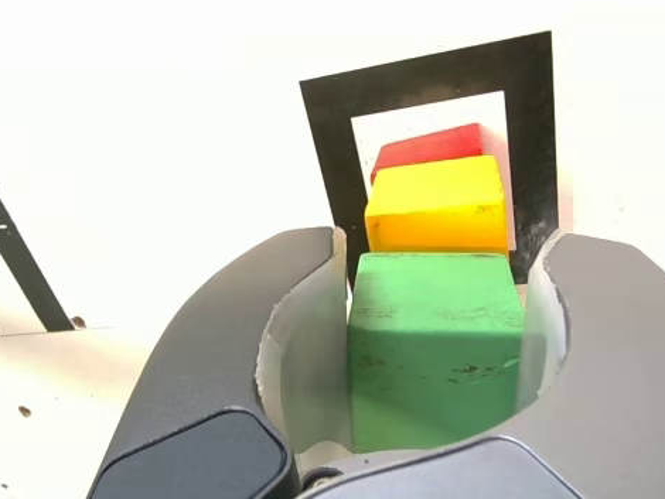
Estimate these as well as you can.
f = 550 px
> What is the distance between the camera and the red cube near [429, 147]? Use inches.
Maybe 8.6 inches.
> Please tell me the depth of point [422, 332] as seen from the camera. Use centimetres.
11.8 centimetres from the camera.
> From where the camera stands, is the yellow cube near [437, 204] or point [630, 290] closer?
Looks like point [630, 290].
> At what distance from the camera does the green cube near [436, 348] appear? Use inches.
Around 4.6 inches.
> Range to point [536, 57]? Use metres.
That's 0.209 metres.
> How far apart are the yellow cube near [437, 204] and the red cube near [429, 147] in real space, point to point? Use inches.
About 2.6 inches apart.
